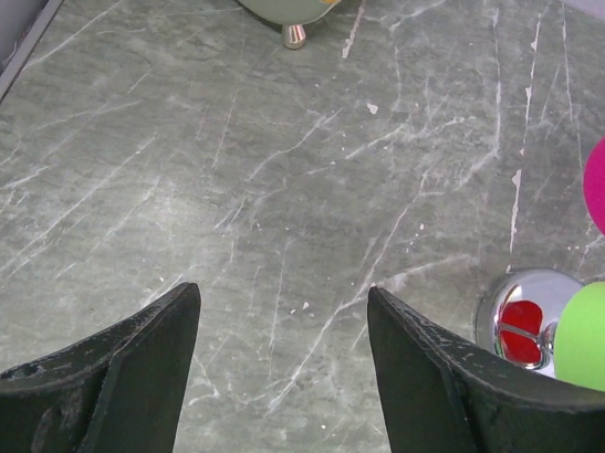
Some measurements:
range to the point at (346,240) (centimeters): 40.8
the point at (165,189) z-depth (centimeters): 38.1
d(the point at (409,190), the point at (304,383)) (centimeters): 21.6
